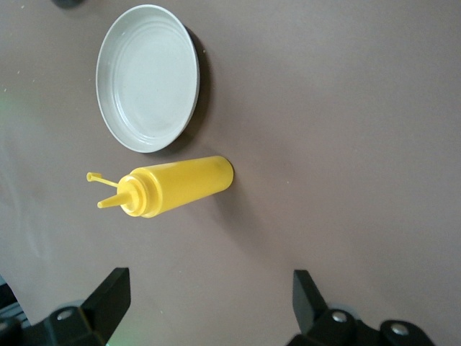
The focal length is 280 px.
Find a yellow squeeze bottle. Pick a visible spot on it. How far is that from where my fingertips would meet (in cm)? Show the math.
Where the fingertips would meet: at (214, 276), depth ≈ 16.4 cm
Yellow squeeze bottle: at (153, 190), depth ≈ 25.1 cm
Forward = object depth − fingertip depth = 25.1 − 16.4 = 8.7 cm
Right of the fingertips ≈ -6.1 cm
Down from the fingertips ≈ -4.5 cm
Straight-line distance = √(forward² + right² + down²) = √(8.7² + (-6.1)² + (-4.5)²) = 11.5 cm
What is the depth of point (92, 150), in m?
0.51
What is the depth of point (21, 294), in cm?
72.9
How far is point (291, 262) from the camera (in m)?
0.34
